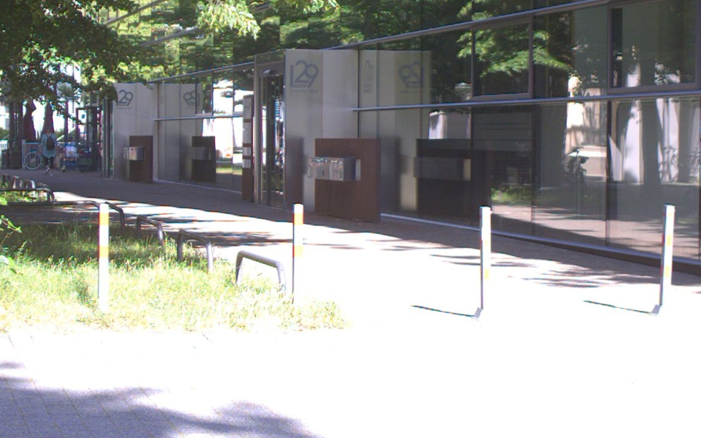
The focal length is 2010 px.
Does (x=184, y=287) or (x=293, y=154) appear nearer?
(x=184, y=287)

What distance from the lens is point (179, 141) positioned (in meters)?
55.6

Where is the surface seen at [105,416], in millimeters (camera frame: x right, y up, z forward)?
(-1405, -1123, 11487)

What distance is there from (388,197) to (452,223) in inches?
43.0

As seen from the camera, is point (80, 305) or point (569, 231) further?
point (569, 231)

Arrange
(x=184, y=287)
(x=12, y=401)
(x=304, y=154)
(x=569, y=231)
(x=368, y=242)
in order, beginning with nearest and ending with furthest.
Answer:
(x=12, y=401)
(x=184, y=287)
(x=368, y=242)
(x=569, y=231)
(x=304, y=154)

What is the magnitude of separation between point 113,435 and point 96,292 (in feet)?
17.0

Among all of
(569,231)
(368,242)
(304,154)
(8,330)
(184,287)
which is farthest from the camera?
(304,154)

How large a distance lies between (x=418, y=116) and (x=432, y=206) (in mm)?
1507

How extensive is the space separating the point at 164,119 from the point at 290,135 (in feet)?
68.7

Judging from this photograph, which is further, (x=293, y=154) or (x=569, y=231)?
(x=293, y=154)

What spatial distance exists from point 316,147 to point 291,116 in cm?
171

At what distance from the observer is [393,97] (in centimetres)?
3347

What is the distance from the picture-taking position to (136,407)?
11.8 metres

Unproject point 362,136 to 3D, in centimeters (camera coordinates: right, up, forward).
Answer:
(20, 136, 3345)

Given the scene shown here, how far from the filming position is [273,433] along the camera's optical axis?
11.1 meters

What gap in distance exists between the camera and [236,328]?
15401 mm

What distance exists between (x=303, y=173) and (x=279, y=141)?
95.8 inches

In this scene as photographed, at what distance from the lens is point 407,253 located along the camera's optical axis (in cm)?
2346

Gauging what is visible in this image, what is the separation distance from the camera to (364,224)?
1129 inches

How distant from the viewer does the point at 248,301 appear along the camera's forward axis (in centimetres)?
1743

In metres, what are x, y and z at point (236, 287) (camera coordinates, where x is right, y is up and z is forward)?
(-1.04, -0.62, 18.30)

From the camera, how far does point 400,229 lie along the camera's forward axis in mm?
27719
